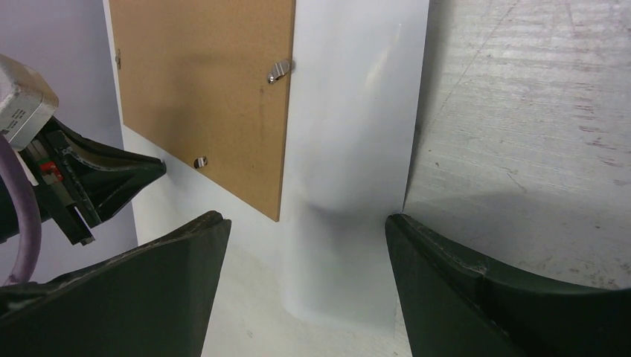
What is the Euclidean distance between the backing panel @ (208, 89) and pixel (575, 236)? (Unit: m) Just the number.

0.236

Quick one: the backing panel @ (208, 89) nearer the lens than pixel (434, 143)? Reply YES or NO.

NO

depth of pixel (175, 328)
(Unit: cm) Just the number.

9.5

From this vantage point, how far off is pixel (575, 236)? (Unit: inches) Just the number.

4.1

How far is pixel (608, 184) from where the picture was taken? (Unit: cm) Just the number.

9.6

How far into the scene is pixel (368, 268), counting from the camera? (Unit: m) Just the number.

0.169

